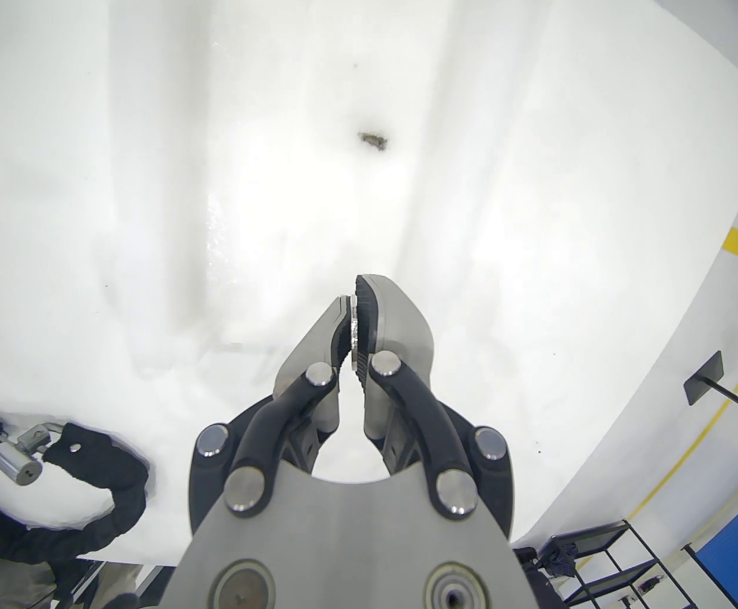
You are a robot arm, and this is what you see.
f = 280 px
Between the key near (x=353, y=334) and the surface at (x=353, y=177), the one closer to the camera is the key near (x=353, y=334).
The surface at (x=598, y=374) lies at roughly 28 centimetres from the camera.
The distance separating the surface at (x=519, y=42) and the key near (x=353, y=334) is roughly 18 centimetres.
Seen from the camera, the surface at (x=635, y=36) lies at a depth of 15 centimetres.
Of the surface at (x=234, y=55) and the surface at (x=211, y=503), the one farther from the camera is the surface at (x=234, y=55).
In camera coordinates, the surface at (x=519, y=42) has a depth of 14 centimetres.
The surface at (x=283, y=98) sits 13 centimetres from the camera.
